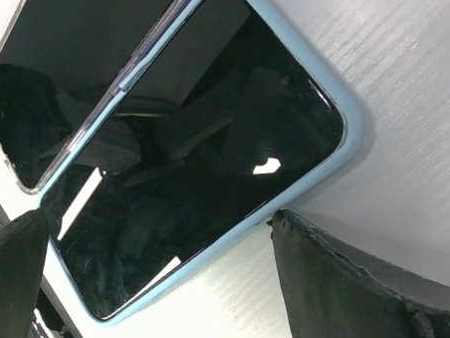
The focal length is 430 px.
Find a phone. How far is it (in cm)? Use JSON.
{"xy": [225, 128], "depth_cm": 15.0}
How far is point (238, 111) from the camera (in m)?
0.146
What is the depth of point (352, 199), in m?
0.137
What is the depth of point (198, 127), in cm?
15.6
